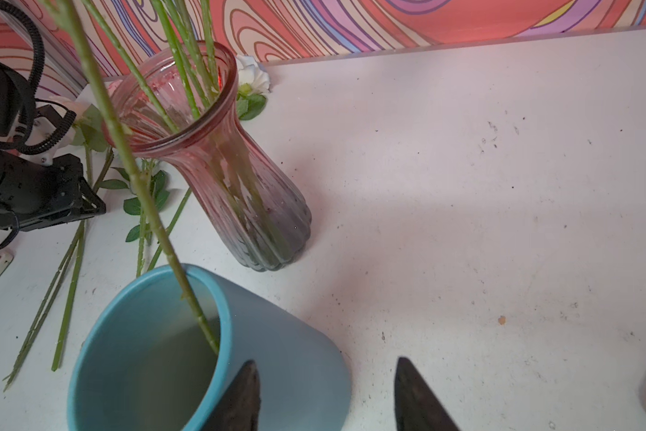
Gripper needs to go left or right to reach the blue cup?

left

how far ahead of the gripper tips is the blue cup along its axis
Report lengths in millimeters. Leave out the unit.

39

